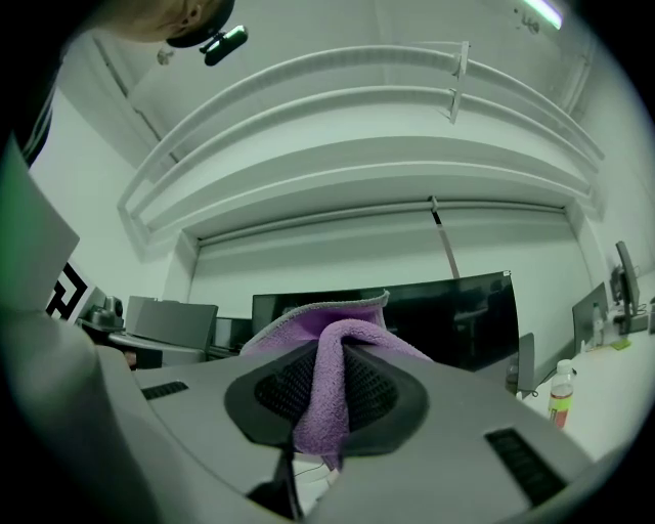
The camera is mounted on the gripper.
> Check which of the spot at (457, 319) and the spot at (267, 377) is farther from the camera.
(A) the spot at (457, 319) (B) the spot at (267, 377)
(A) the spot at (457, 319)
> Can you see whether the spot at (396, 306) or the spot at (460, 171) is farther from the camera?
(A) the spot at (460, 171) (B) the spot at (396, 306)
(A) the spot at (460, 171)
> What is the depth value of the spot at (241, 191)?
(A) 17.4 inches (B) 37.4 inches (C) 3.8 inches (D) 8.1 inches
(B) 37.4 inches
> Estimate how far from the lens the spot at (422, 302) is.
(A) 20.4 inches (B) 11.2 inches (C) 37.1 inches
(B) 11.2 inches
